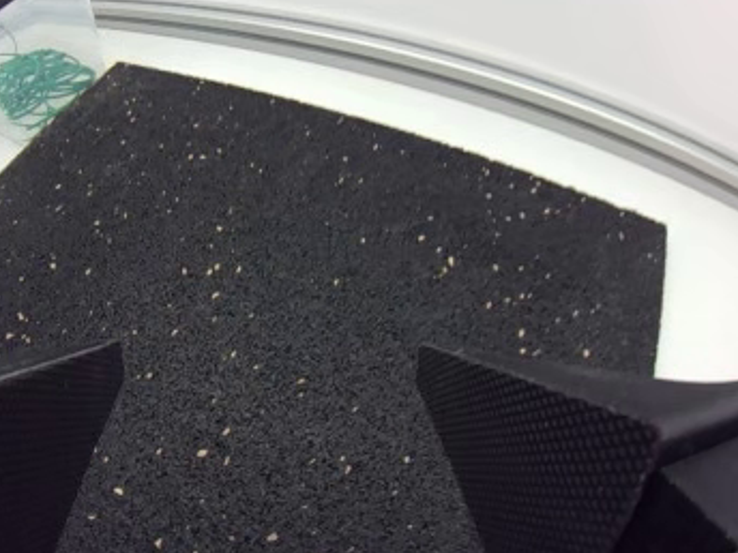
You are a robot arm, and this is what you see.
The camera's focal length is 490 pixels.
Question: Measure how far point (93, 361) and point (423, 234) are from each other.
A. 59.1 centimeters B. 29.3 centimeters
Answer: B.

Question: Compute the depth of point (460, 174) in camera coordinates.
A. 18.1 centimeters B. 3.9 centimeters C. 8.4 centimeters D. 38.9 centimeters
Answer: D.

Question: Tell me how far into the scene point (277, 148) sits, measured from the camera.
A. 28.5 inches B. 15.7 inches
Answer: B.

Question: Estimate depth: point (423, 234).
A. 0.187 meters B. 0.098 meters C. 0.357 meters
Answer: C.

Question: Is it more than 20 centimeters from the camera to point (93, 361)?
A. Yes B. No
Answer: B.

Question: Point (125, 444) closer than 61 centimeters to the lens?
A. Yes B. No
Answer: A.

